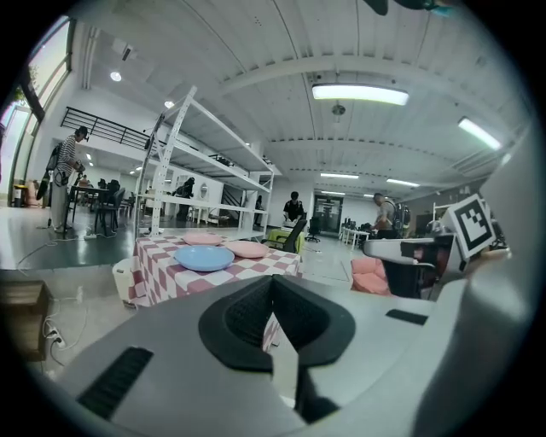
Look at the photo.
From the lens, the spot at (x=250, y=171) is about 2.69 m away.
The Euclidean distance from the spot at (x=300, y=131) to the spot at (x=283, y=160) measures 1.75 m.
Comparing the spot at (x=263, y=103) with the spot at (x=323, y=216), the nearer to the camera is the spot at (x=263, y=103).
